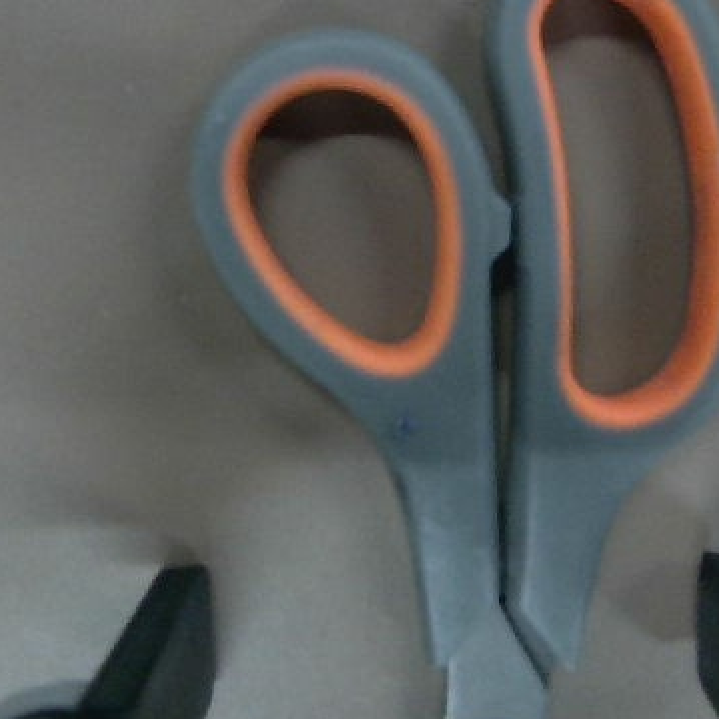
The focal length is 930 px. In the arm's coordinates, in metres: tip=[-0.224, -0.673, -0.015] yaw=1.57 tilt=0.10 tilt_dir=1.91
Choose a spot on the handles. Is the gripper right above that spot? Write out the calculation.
Handles: pixel (461, 537)
Spot straight below the gripper: (449, 591)
Gap right in the image ≈ -0.002 m
Gap up in the image ≈ 0.020 m
Image right, in the arm's axes = (cos(yaw), sin(yaw)) = (cos(1.57), sin(1.57)) = (0.001, 1.000)
Image up, in the arm's axes = (-sin(yaw), cos(yaw)) = (-1.000, 0.001)
Move = gap right * image right + gap up * image up = -0.002 * (0.001, 1.000) + 0.020 * (-1.000, 0.001) = (-0.020, -0.002) m
Target = tip + move = (-0.224, -0.673) + (-0.020, -0.002) = (-0.244, -0.675) m
Length of the move = sqrt((-0.020)^2 + (-0.002)^2) = 0.02010 m
Lined up (within 0.02 m)? 0.02010 >= 0.02, so no
